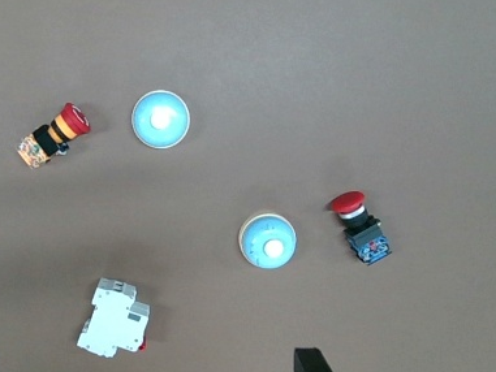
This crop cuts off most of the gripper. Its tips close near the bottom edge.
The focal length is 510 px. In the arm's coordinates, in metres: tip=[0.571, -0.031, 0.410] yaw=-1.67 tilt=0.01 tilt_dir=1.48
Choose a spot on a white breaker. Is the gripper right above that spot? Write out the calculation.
White breaker: at (116, 324)
Spot straight below the gripper: (169, 186)
Offset right in the image ≈ -0.061 m
Offset up in the image ≈ -0.149 m
Image right, in the arm's axes = (cos(yaw), sin(yaw)) = (cos(-1.67), sin(-1.67)) = (-0.099, -0.995)
Image up, in the arm's axes = (-sin(yaw), cos(yaw)) = (0.995, -0.099)
Move = offset right · image right + offset up · image up = -0.061 · (-0.099, -0.995) + (-0.149) · (0.995, -0.099) = (-0.142, 0.075) m
New position = tip + move = (0.571, -0.031) + (-0.142, 0.075) = (0.429, 0.044) m
Length of the move = √((-0.142)² + 0.075²) = 0.161 m
Lined up (within 0.02 m)? 0.161 ≥ 0.02, so no
